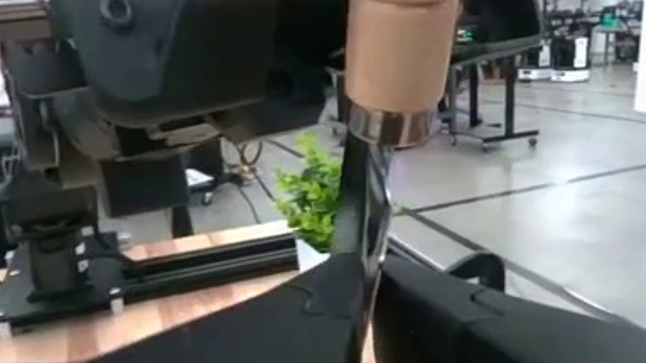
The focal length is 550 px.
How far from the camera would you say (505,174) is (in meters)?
3.857

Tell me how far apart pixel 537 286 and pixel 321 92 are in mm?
2403

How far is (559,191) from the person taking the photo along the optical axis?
344.6 centimetres

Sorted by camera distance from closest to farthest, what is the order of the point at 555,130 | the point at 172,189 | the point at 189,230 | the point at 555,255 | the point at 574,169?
the point at 172,189 < the point at 189,230 < the point at 555,255 < the point at 574,169 < the point at 555,130

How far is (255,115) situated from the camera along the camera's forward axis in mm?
130

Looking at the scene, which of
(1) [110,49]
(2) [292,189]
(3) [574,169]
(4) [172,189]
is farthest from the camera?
(3) [574,169]

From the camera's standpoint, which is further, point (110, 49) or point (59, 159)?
point (59, 159)

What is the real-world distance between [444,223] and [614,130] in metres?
2.734

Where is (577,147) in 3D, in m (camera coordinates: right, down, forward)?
(2.042, -0.270, 4.424)

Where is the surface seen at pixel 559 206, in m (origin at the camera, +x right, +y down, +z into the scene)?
(1.379, 0.148, 3.221)

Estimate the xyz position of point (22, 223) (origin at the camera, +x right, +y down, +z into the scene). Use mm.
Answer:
(-289, 41, 521)

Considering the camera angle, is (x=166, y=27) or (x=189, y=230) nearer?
(x=166, y=27)

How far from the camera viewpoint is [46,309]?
1.751 ft

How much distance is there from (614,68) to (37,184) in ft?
20.274

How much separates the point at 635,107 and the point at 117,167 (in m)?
6.038

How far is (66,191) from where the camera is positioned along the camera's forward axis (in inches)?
20.68

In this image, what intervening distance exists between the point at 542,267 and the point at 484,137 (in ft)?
6.516

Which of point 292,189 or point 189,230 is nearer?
point 292,189

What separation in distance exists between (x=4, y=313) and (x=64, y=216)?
108mm

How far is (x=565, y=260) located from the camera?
254.3 cm

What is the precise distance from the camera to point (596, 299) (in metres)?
2.199

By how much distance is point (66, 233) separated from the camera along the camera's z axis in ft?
1.820

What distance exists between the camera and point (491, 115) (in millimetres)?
4806
